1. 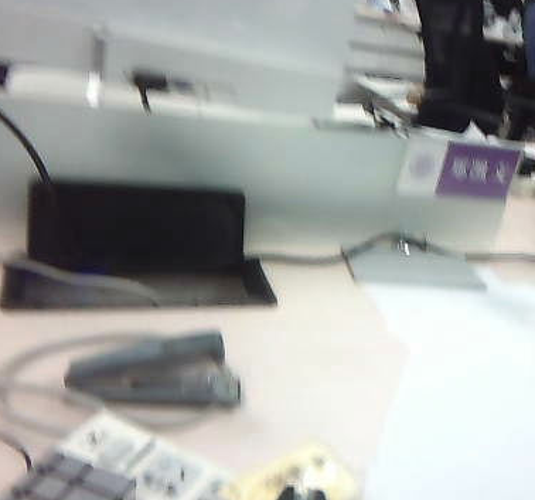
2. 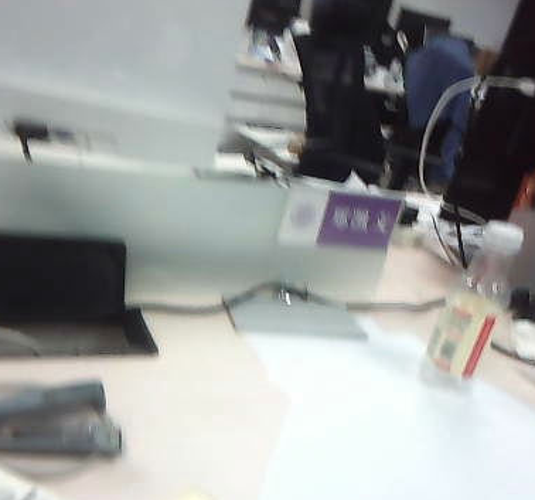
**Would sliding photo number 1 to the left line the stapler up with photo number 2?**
Yes.

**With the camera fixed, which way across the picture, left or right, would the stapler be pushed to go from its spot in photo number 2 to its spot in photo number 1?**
Right.

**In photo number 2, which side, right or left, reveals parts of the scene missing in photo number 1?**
Right.

